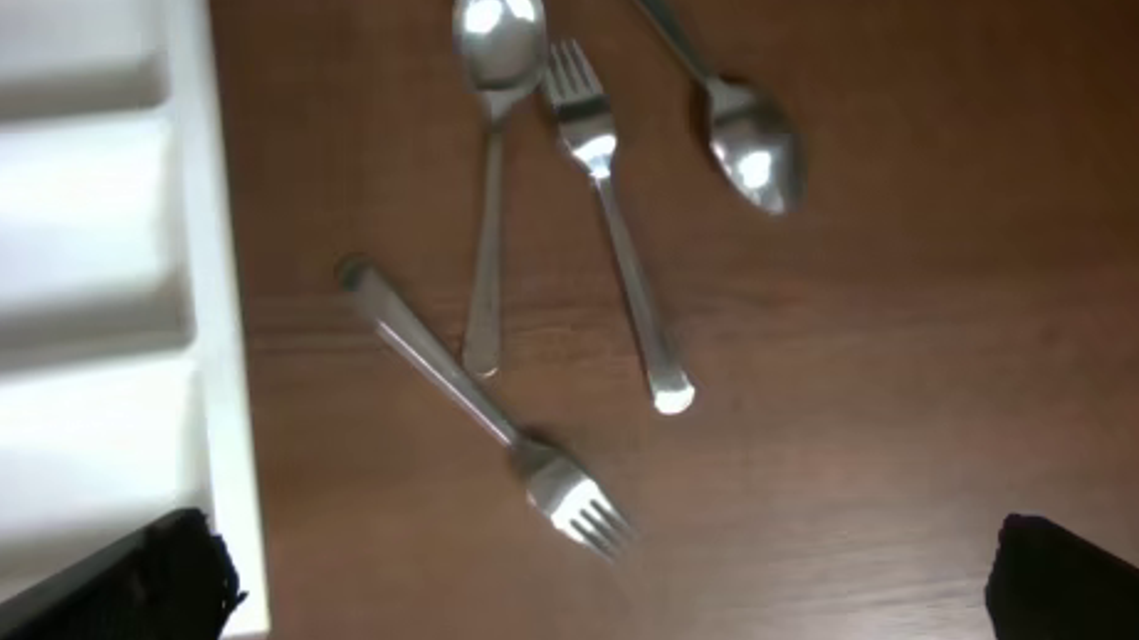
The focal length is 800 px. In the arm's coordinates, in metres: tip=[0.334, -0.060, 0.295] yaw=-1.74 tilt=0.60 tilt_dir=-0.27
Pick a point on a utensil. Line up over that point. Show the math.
Utensil: pixel (574, 90)
Going straight down, the gripper lands at: (565, 434)
Gap right in the image ≈ 0.002 m
Gap up in the image ≈ 0.173 m
Image right, in the arm's axes = (cos(yaw), sin(yaw)) = (cos(-1.74), sin(-1.74)) = (-0.168, -0.986)
Image up, in the arm's axes = (-sin(yaw), cos(yaw)) = (0.986, -0.168)
Move = gap right · image right + gap up · image up = 0.002 · (-0.168, -0.986) + 0.173 · (0.986, -0.168) = (0.170, -0.031) m
New position = tip + move = (0.334, -0.060) + (0.170, -0.031) = (0.504, -0.091) m
Distance to move = √(0.170² + (-0.031)²) = 0.173 m
Lined up already (within 0.02 m)? 0.173 ≥ 0.02, so no
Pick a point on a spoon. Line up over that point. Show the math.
Spoon: pixel (497, 11)
Going straight down, the gripper lands at: (565, 434)
Gap right in the image ≈ -0.037 m
Gap up in the image ≈ 0.212 m
Image right, in the arm's axes = (cos(yaw), sin(yaw)) = (cos(-1.74), sin(-1.74)) = (-0.168, -0.986)
Image up, in the arm's axes = (-sin(yaw), cos(yaw)) = (0.986, -0.168)
Move = gap right · image right + gap up · image up = -0.037 · (-0.168, -0.986) + 0.212 · (0.986, -0.168) = (0.215, 0.001) m
New position = tip + move = (0.334, -0.060) + (0.215, 0.001) = (0.549, -0.059) m
Distance to move = √(0.215² + 0.001²) = 0.215 m
Lined up already (within 0.02 m)? 0.215 ≥ 0.02, so no
